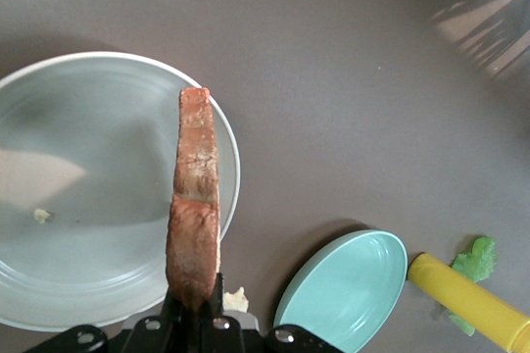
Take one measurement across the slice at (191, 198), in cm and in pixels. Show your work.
True span ≈ 1.7 cm
Opposite edges: (173, 198), (219, 200)
Span in pixels = √((219 − 173)² + (200 − 198)²) = 46 px
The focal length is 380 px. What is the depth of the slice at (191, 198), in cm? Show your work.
Distance from the camera = focal length × true span ÷ span in pixels = 380 × 1.7 ÷ 46 = 14.0 cm
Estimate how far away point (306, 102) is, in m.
0.34
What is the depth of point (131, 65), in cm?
24.2
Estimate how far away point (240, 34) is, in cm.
28.4
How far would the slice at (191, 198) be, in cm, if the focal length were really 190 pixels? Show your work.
Distance from the camera = focal length × true span ÷ span in pixels = 190 × 1.7 ÷ 46 = 7.0 cm
